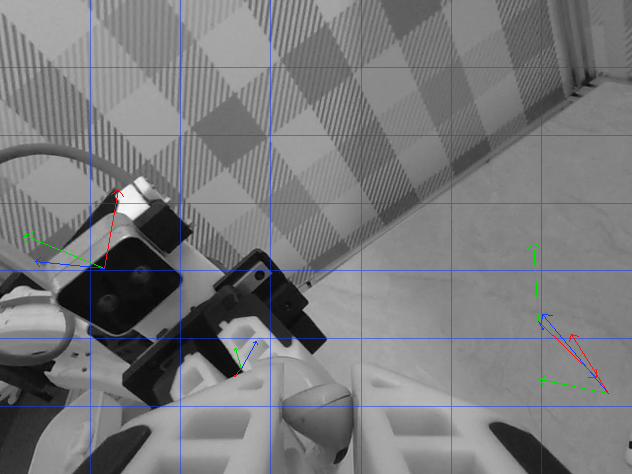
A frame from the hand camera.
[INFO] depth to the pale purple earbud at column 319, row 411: 8.3 centimetres.
